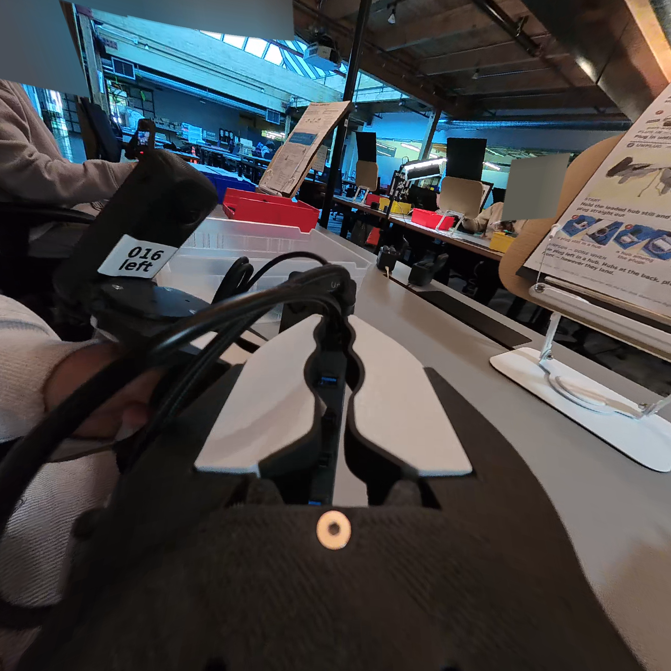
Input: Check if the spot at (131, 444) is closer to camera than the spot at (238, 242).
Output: yes
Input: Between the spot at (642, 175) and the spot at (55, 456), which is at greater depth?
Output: spot at (642, 175)
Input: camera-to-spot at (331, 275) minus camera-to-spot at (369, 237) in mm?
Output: -2843
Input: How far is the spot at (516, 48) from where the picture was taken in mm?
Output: 4549
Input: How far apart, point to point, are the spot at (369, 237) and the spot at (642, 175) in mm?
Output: 2751
